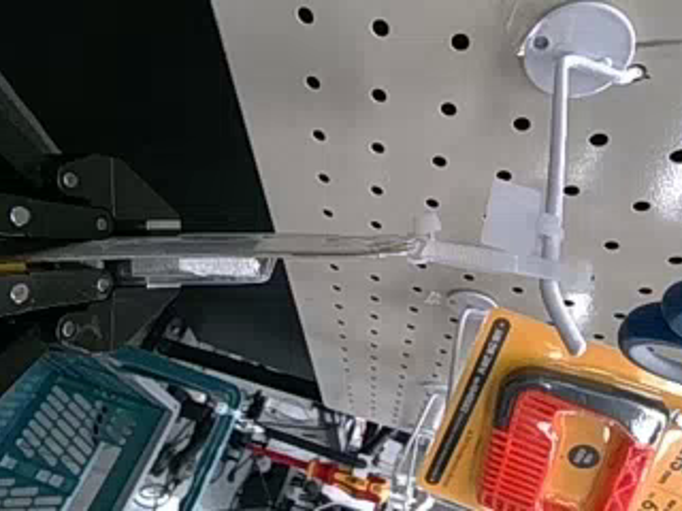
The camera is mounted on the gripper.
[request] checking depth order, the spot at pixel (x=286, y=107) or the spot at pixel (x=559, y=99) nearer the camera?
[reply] the spot at pixel (x=559, y=99)
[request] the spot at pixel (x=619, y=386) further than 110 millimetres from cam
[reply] yes
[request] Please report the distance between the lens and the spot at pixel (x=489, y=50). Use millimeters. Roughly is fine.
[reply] 161 millimetres
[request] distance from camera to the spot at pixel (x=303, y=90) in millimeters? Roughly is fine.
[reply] 205 millimetres
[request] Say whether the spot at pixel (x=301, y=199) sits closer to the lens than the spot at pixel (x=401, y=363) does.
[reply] yes
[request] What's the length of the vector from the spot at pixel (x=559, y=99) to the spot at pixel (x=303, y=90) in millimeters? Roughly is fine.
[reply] 108 millimetres
